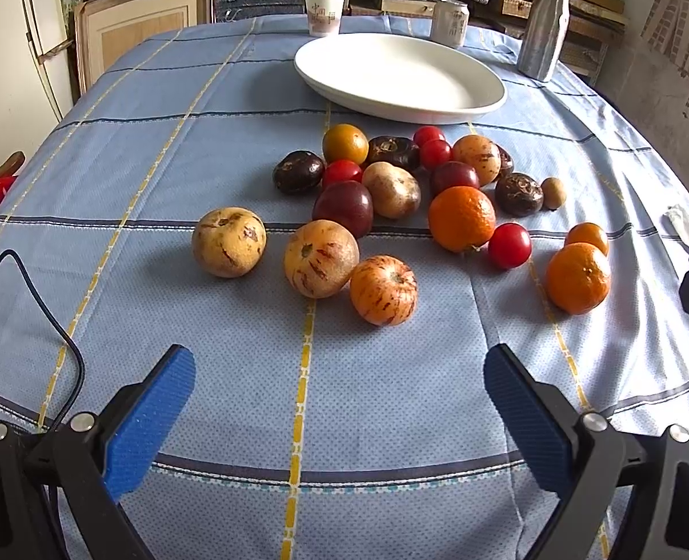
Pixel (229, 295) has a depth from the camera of 8in.
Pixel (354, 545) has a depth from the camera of 5in.
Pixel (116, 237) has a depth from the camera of 9in.
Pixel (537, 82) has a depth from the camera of 18in.
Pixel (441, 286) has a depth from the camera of 9in.
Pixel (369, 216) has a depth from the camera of 9in.
